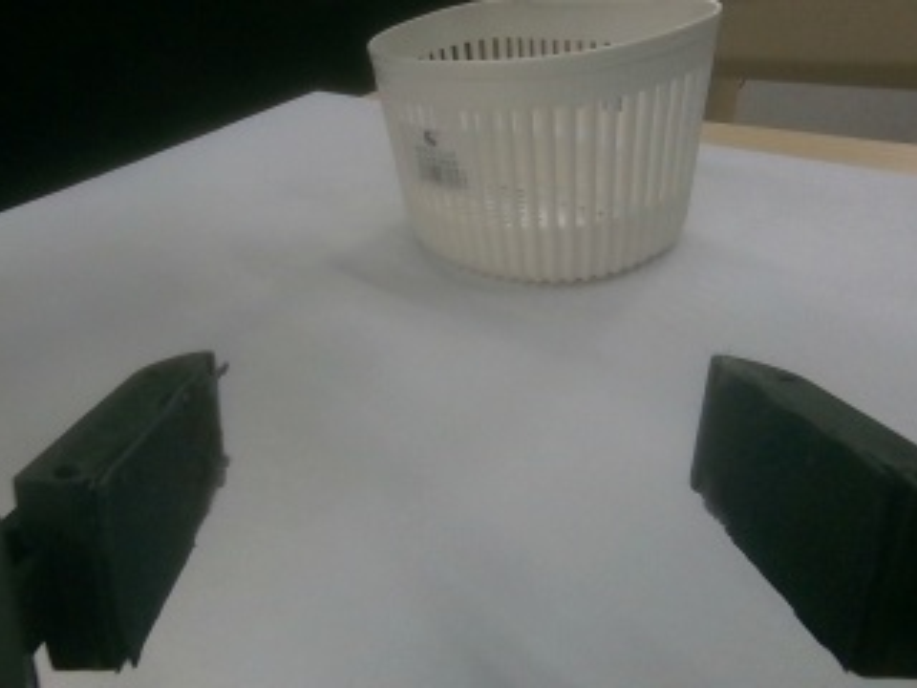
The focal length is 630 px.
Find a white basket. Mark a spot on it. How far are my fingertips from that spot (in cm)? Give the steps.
Where the fingertips would meet: pixel (449, 380), depth: about 11.2 cm
White basket: pixel (543, 96), depth: about 23.8 cm
Forward = object depth - fingertip depth = 23.8 - 11.2 = 12.6 cm
Right of the fingertips: about 4.6 cm
Down from the fingertips: about -10.1 cm
Distance = sqrt(forward^2 + right^2 + down^2) = sqrt(12.6^2 + 4.6^2 + (-10.1)^2) = 16.8 cm
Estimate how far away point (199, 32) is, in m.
0.588
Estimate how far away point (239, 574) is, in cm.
19.0
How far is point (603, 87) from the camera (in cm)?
23.6
